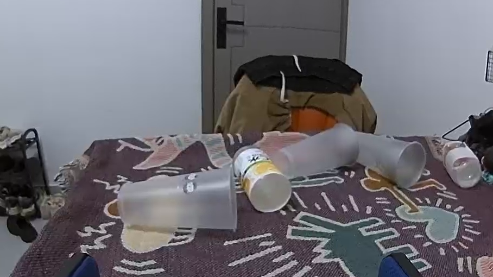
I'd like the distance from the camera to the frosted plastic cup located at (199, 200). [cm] 40.8 cm
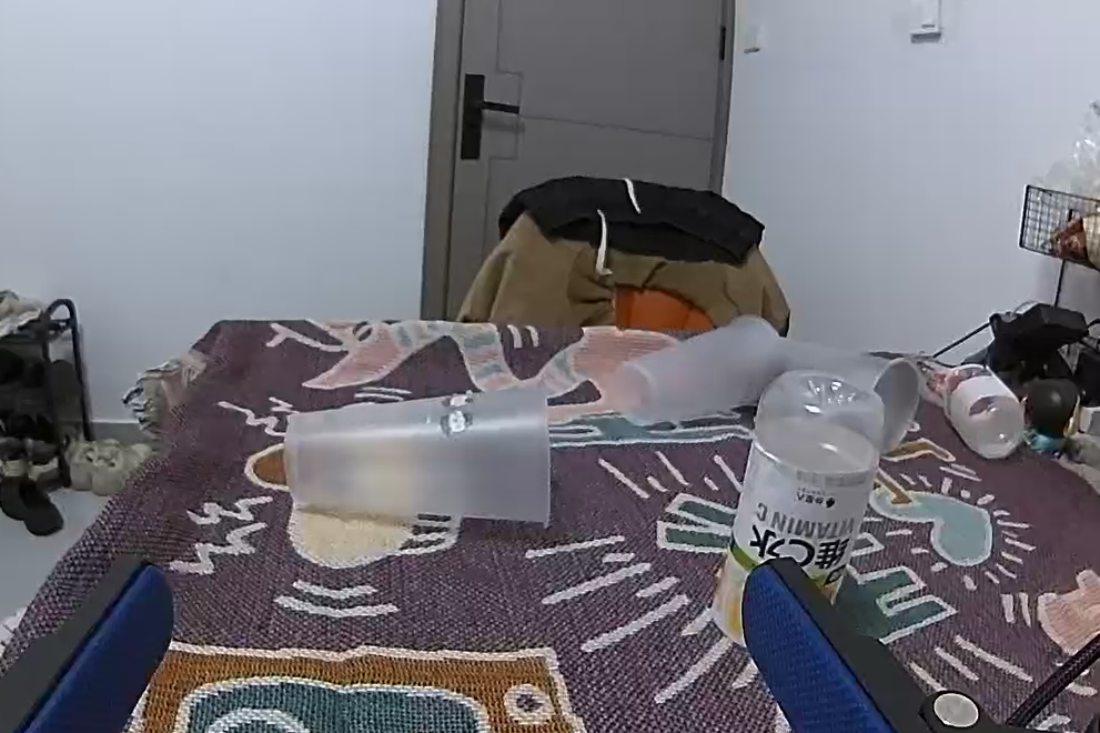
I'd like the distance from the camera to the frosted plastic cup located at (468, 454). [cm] 37.5 cm
